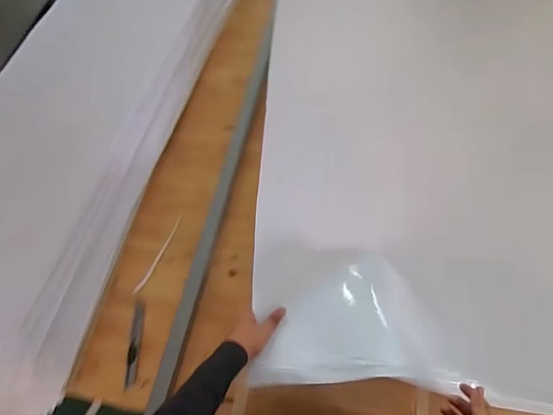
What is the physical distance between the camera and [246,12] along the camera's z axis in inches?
40.77

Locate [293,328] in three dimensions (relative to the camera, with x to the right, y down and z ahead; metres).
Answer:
(0.032, 0.217, 0.672)

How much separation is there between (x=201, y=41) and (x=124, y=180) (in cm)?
41.8

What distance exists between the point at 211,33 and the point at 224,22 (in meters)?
0.071

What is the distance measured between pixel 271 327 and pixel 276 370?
69 mm

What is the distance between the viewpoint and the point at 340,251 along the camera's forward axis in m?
0.723

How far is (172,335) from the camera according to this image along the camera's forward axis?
0.711 m

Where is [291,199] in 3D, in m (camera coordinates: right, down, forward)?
(0.030, -0.017, 0.715)

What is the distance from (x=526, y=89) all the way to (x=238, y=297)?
1.007m

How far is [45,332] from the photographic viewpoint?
2.151ft

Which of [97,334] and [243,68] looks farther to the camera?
[243,68]

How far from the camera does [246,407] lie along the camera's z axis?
681 mm

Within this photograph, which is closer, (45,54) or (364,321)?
(364,321)

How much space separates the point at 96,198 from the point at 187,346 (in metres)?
0.333

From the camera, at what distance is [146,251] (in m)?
0.788

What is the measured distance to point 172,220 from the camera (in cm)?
81.7

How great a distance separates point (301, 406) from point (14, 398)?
0.474 m

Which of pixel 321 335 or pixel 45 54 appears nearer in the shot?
pixel 321 335

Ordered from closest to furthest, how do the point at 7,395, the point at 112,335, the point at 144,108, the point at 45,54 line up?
the point at 7,395 < the point at 112,335 < the point at 144,108 < the point at 45,54

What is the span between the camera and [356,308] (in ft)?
2.305

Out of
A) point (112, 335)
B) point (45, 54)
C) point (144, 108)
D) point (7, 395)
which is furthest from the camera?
point (45, 54)

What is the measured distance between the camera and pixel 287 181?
713 millimetres

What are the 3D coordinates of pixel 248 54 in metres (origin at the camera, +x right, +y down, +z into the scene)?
(-0.077, -0.422, 1.007)
